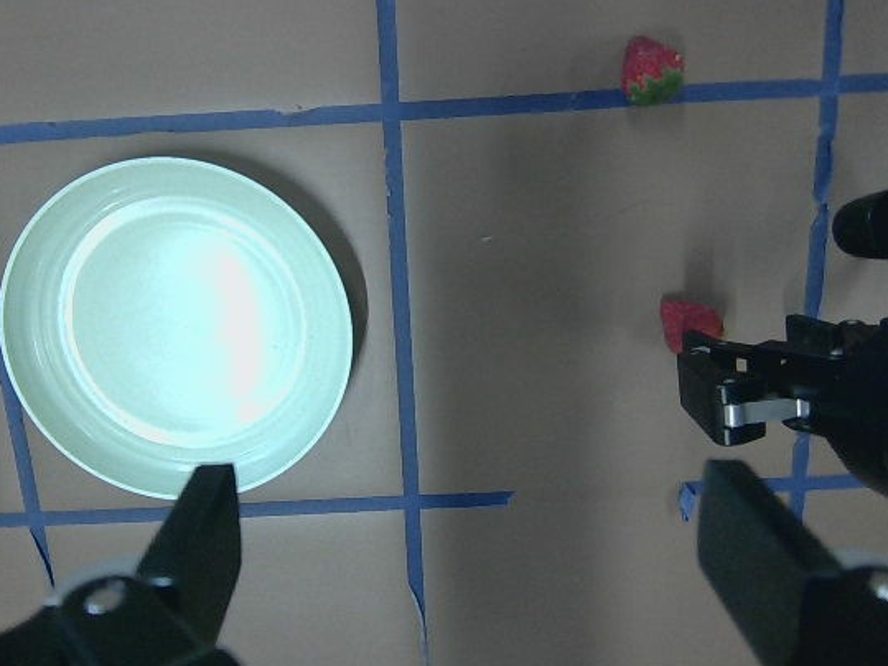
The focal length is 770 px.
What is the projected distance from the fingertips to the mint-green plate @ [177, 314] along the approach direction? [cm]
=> About 28.4 cm
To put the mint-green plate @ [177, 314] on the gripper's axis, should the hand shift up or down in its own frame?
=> Down
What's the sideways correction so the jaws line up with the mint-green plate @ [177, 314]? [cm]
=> Left 15.4 cm
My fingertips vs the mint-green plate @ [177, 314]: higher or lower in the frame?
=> Lower
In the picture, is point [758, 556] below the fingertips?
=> Yes
